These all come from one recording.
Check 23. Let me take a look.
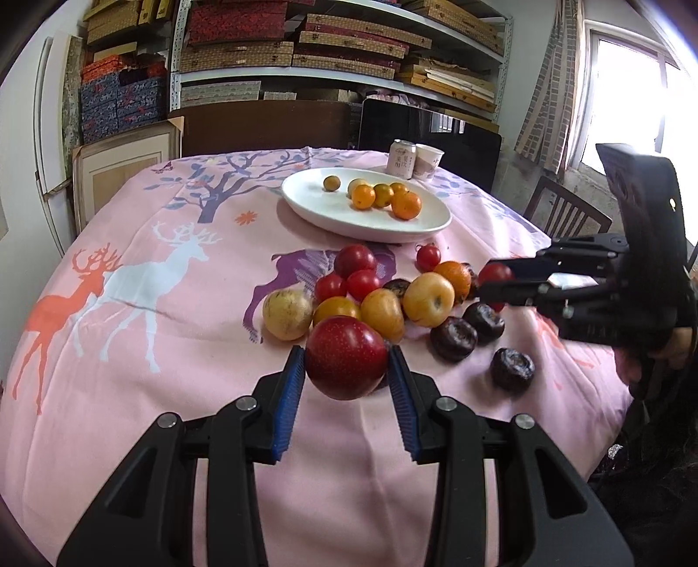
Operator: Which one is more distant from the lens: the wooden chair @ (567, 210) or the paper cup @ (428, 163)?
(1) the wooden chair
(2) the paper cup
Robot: 1
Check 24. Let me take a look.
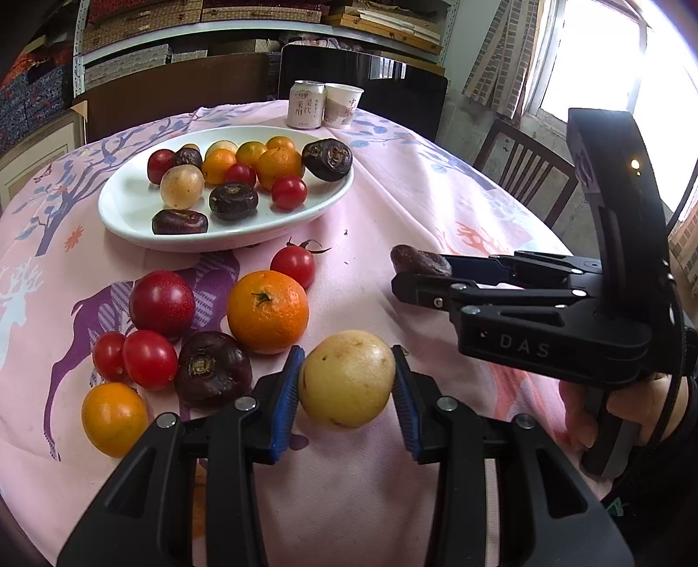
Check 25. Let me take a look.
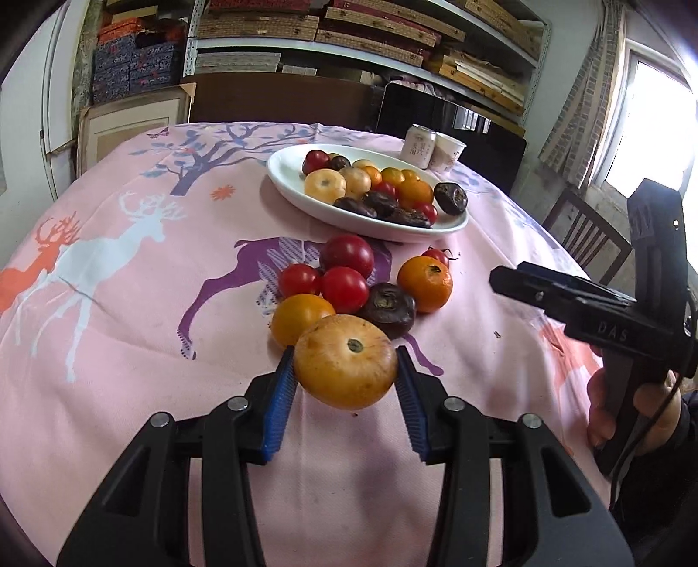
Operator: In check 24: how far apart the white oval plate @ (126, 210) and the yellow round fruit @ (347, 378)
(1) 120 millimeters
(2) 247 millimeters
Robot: 2
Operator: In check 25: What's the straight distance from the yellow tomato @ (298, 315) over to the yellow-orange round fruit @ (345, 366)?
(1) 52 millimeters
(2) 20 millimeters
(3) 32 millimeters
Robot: 1
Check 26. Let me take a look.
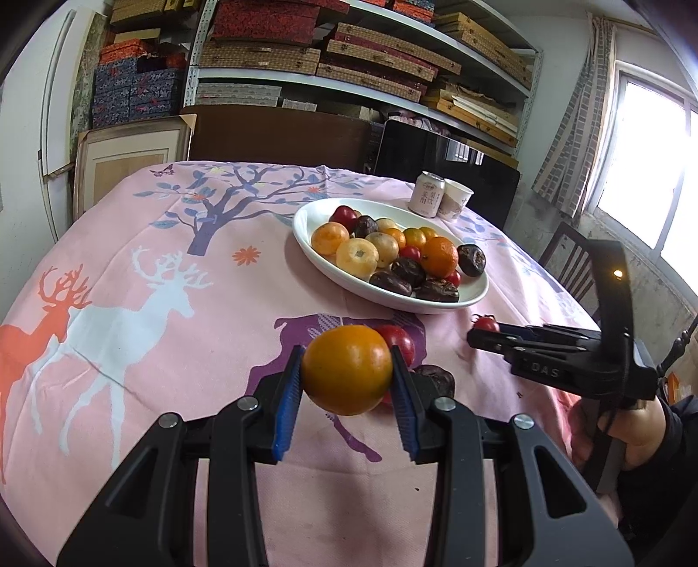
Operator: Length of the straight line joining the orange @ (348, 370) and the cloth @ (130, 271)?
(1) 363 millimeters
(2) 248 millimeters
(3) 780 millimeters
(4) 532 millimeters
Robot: 2
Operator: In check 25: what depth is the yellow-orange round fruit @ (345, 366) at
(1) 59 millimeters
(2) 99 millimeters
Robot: 2
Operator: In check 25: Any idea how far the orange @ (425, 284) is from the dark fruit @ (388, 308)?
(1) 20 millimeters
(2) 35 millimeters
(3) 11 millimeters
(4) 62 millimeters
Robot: 2
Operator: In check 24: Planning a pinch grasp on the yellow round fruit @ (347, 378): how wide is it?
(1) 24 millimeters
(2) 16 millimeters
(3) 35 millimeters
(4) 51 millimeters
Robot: 3
